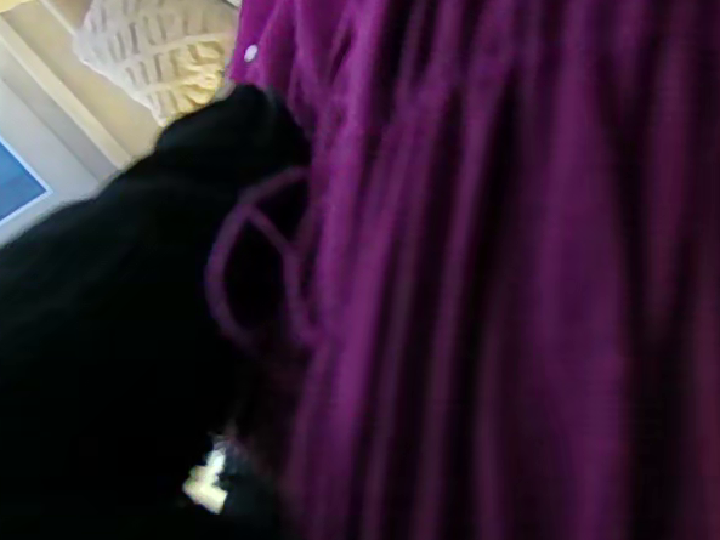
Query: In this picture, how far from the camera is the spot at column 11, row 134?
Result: ~659mm
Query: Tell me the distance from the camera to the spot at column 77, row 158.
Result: ~663mm
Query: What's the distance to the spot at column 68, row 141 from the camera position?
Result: ~668mm
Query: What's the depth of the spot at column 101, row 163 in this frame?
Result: ~668mm
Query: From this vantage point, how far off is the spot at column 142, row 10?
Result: ~748mm
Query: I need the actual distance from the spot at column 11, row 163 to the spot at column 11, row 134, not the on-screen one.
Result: ~29mm
